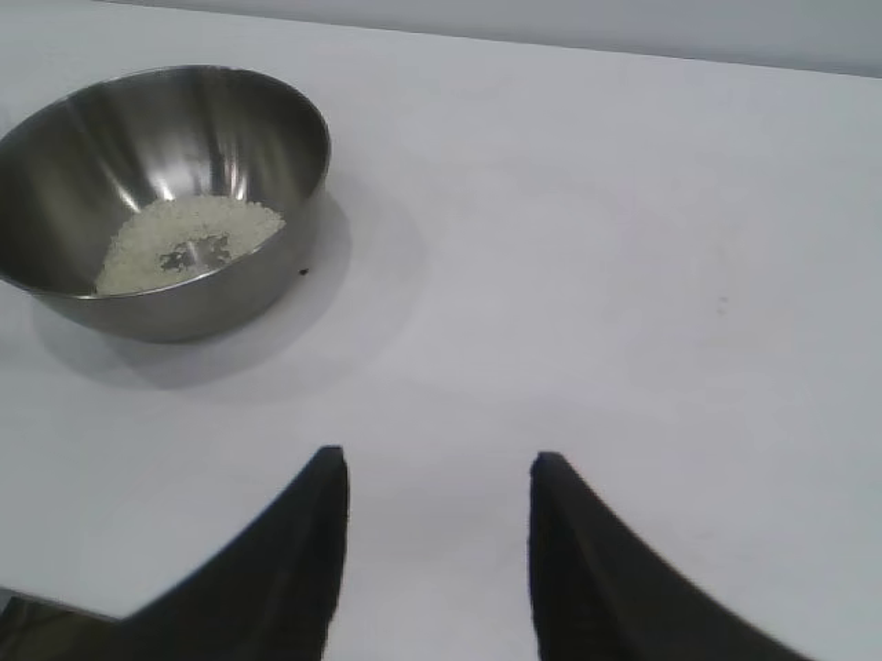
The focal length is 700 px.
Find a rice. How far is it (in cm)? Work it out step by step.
Location: (179, 240)
Endpoints: (105, 259), (272, 212)
Size in pixels = sqrt((272 - 105)^2 + (259 - 212)^2) = 173 px
Physical size ≈ 8.9 cm
Distance = focal length * physical size / size in pixels = 700 * 8.9 / 173 = 36.0 cm
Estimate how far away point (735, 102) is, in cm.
46.3
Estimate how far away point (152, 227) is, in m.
0.387
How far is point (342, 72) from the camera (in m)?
0.501
